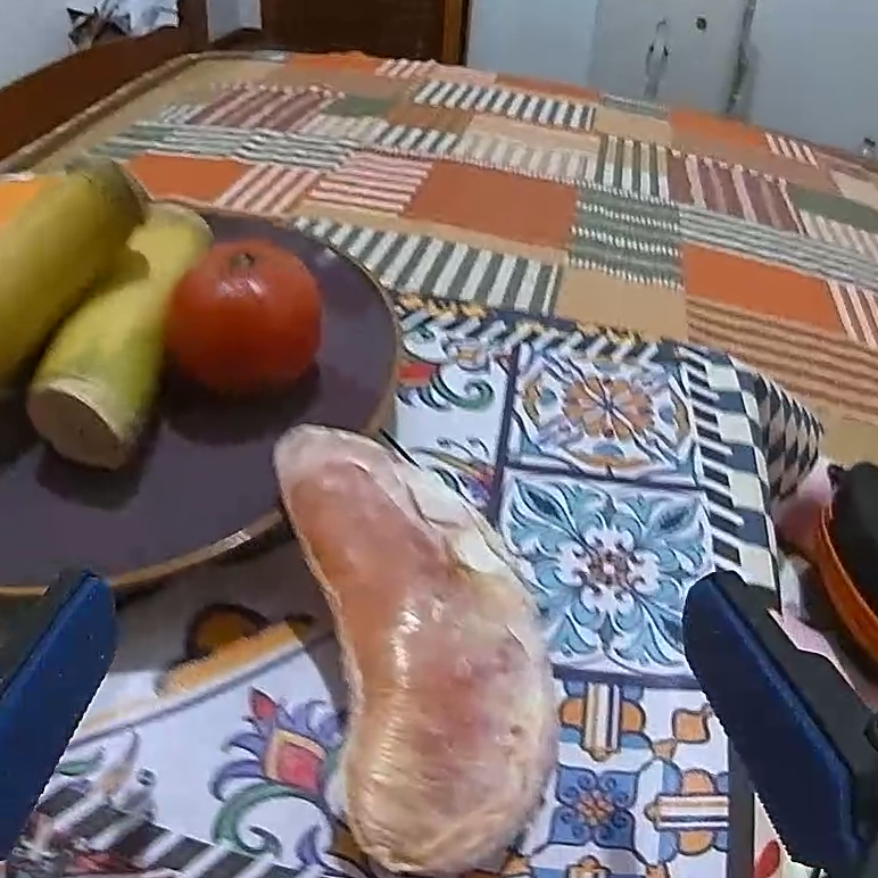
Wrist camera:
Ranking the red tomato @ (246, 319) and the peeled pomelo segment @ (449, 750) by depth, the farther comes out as the red tomato.
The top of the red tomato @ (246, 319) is 5 cm above the work surface.
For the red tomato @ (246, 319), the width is 4 cm.
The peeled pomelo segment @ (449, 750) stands 4 cm high.
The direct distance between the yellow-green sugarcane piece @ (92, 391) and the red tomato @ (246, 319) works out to 5 cm.
